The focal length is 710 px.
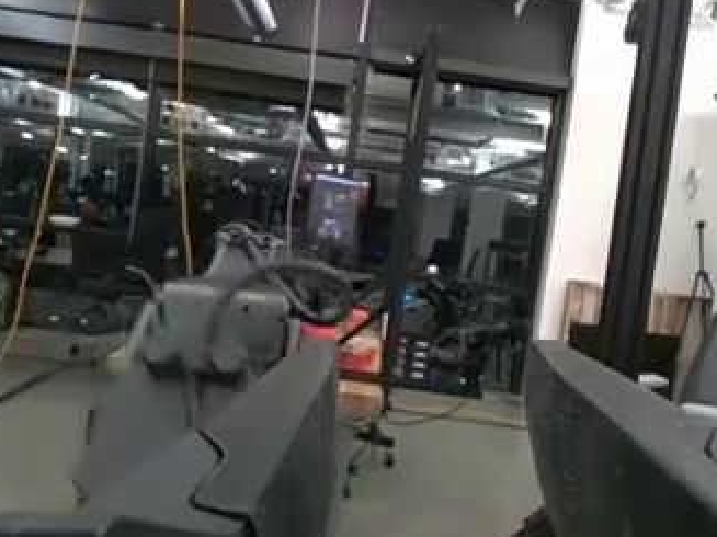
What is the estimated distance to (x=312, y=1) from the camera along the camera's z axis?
489.8 centimetres

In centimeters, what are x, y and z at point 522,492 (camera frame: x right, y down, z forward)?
(85.6, 116.1, 369.4)

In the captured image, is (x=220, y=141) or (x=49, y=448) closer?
(x=49, y=448)

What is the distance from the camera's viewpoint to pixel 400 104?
496.8cm

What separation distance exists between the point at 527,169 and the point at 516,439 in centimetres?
191.3

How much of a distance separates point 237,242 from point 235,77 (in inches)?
180.65

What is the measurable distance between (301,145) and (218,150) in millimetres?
572

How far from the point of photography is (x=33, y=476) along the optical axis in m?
3.146

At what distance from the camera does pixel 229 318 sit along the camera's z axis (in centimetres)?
34.3

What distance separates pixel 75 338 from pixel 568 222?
3484 millimetres

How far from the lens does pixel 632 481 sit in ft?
0.235

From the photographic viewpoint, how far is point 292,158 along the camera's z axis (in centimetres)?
488.2

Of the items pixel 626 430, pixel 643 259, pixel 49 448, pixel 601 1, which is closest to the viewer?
pixel 626 430

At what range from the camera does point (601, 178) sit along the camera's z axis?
16.100 ft

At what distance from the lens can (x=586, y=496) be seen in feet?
0.272

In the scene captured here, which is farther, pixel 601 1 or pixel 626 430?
pixel 601 1

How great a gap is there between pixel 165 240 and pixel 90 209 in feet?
1.803

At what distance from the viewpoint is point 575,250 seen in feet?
16.172

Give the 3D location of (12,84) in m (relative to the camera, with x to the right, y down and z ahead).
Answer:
(-2.371, -1.263, 4.866)

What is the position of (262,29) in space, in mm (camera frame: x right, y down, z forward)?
(-615, -1529, 4517)

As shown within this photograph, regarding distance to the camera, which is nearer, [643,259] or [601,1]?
[643,259]

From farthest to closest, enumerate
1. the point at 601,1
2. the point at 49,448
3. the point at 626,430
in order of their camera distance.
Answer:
the point at 601,1 > the point at 49,448 > the point at 626,430

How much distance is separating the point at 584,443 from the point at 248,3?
397.9 centimetres
